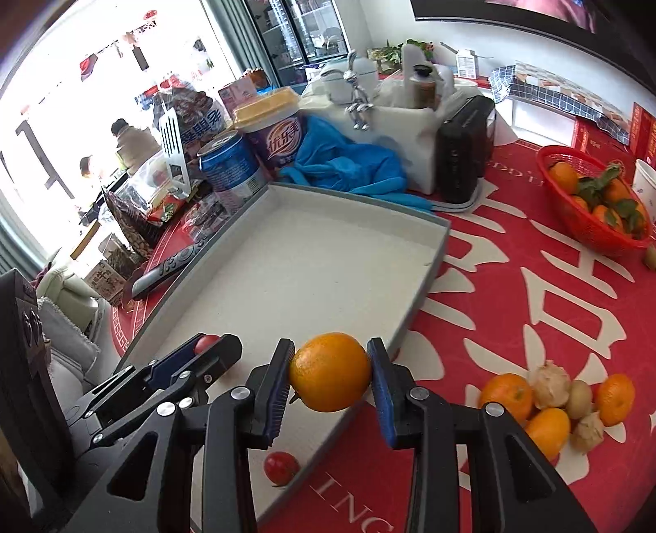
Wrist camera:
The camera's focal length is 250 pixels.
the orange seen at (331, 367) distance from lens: 9 cm
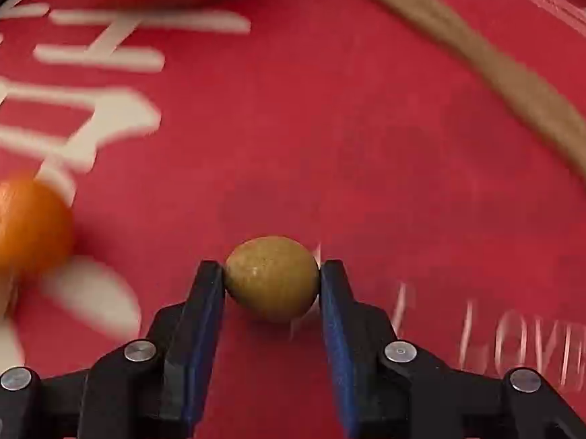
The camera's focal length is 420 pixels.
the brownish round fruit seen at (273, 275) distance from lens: 11 cm
